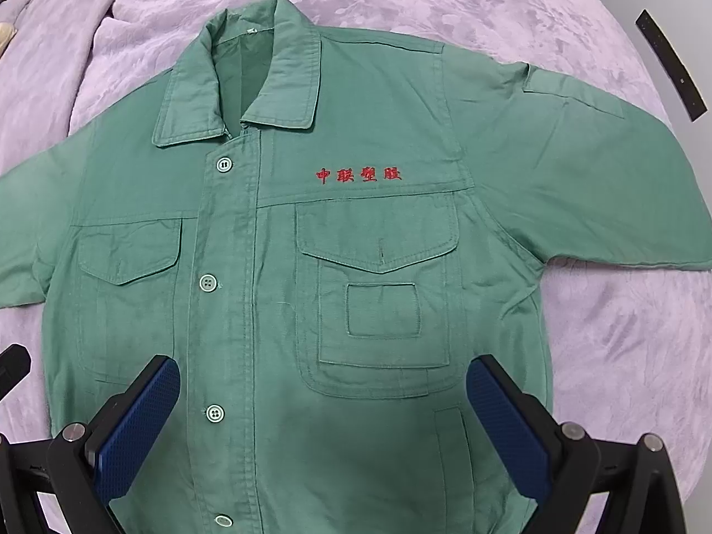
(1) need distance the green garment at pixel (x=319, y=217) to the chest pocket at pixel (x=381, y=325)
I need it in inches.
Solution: 4.0 inches
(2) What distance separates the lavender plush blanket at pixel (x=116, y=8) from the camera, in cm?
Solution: 39.7 centimeters
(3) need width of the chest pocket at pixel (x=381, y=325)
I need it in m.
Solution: 0.132 meters
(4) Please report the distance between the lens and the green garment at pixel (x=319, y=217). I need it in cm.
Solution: 28.3 centimeters
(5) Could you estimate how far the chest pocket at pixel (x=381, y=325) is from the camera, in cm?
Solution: 25.8 centimeters
